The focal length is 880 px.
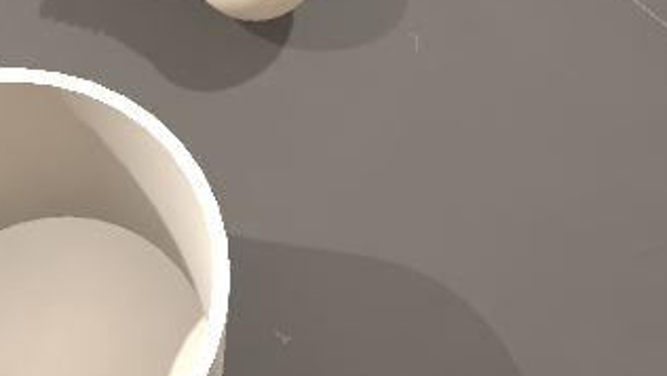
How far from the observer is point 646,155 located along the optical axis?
0.932ft

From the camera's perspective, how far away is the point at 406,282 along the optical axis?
0.842 feet

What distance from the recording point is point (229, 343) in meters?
0.243

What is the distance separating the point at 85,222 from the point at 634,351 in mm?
160

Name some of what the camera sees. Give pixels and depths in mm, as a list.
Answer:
- mug (13, 305): 235 mm

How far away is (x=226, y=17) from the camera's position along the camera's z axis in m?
0.284

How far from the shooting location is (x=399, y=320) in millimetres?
252

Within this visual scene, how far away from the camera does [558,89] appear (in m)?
0.289

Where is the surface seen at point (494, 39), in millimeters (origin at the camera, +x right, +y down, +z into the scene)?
(53, -49, 294)

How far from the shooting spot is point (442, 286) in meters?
0.258

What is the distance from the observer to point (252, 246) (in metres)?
0.255

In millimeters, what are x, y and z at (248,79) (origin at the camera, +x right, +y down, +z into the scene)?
(-27, -34, 276)
